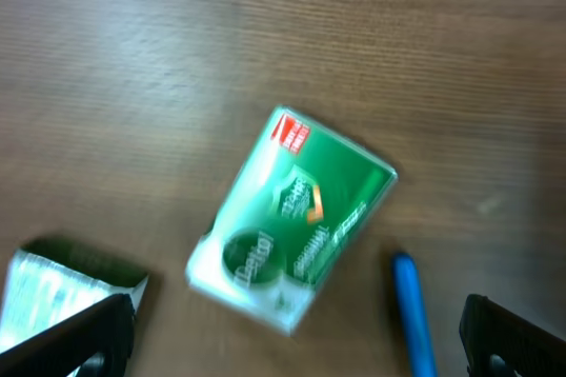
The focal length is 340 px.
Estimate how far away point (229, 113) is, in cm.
15.8
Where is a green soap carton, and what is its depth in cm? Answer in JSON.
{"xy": [314, 183], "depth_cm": 13.7}
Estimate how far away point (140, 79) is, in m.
0.155
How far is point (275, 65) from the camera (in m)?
0.152
